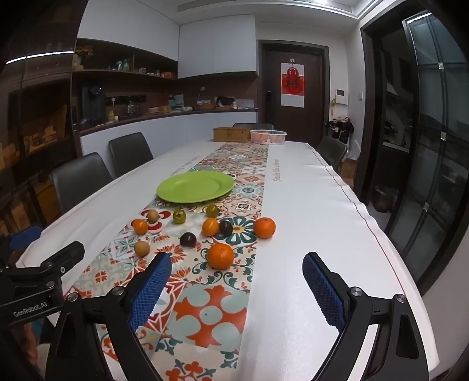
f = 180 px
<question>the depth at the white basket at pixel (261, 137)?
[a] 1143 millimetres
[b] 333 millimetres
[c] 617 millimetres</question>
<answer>a</answer>
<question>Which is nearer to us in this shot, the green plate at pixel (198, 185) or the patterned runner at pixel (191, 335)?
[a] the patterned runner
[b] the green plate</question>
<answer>a</answer>
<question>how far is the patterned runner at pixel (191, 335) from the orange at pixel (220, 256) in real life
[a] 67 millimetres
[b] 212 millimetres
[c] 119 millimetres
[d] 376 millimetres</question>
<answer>c</answer>
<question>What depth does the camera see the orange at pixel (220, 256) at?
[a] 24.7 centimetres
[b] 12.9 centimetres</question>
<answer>a</answer>
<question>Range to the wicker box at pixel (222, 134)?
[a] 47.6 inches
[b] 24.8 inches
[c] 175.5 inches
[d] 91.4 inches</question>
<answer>a</answer>
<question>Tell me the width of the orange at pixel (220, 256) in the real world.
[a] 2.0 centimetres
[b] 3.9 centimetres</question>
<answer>b</answer>
